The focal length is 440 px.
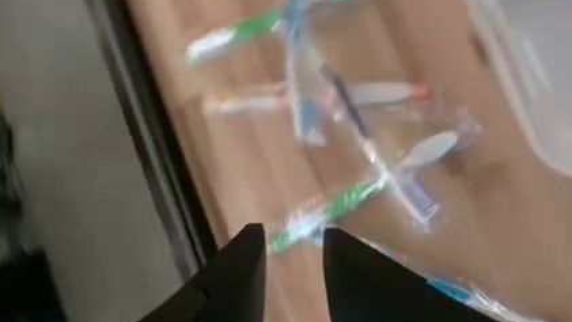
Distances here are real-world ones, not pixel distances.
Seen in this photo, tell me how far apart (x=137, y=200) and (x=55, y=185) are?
708 mm

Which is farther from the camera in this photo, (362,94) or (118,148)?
(118,148)

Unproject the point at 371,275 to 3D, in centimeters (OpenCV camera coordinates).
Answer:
(1.5, 2.0, 7.9)

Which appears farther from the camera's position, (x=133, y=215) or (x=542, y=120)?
(x=133, y=215)

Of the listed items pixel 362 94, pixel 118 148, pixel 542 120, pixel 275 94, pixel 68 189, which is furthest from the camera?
pixel 68 189

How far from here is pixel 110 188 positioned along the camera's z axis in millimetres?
1971

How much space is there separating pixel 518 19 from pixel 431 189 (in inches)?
4.44

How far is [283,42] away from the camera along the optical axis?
1.146 ft

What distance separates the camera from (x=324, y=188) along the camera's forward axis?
34.7 cm

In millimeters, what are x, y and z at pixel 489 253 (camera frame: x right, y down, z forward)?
(127, 58, 284)

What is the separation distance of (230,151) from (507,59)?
0.23 metres

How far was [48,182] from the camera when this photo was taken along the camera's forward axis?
90.18 inches

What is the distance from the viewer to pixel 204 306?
6.5cm

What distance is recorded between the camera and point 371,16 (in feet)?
1.01

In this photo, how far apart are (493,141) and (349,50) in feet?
0.37

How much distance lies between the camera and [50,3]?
203.7 centimetres

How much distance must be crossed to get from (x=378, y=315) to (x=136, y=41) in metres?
0.43

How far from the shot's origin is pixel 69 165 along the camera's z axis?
2141mm

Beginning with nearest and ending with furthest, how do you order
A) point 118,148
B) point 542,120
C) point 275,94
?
point 542,120 → point 275,94 → point 118,148

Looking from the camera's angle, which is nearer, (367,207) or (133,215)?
(367,207)

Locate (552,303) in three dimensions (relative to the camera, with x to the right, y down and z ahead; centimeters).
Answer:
(15.6, 8.4, 26.8)

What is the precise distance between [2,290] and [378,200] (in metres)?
2.58

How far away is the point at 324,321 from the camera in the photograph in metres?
0.36
